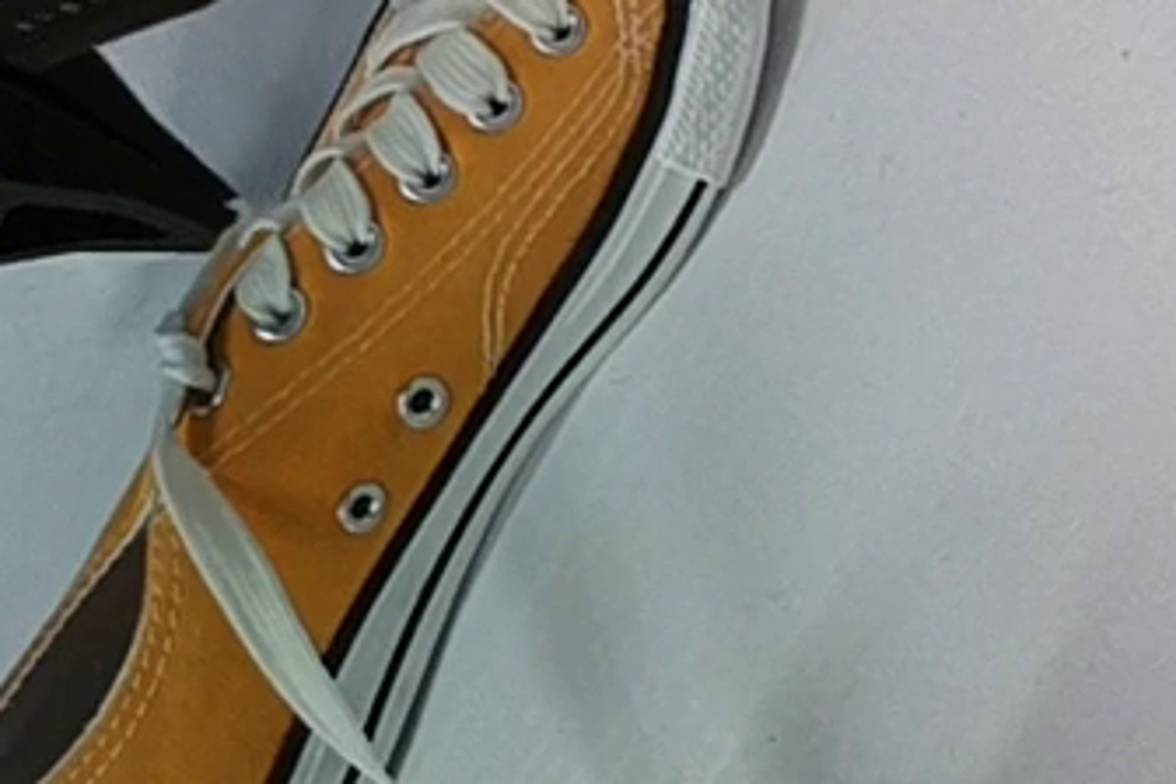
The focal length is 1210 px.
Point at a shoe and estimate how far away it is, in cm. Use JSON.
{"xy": [383, 341], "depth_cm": 19.2}
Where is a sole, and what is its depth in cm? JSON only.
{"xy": [715, 40], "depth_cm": 19.4}
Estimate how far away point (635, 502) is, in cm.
21.5
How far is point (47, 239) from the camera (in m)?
0.268
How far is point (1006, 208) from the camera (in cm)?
18.2
